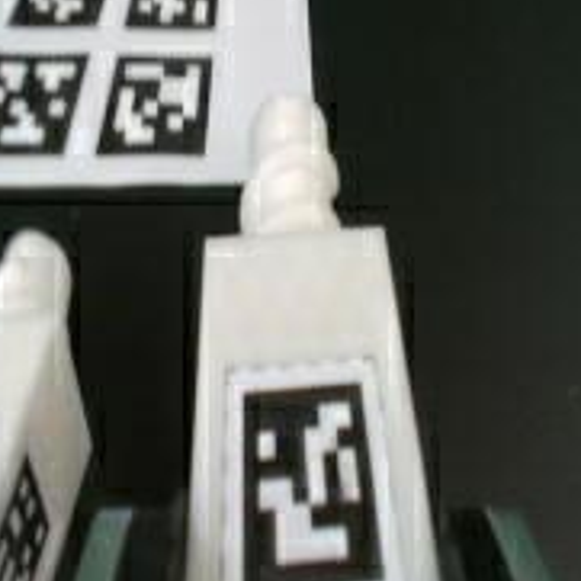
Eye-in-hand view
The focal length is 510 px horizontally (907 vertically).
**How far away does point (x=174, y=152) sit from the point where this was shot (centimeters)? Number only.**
22.5

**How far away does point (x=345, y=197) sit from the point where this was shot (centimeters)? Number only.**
21.5

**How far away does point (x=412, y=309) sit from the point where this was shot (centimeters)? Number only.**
19.0

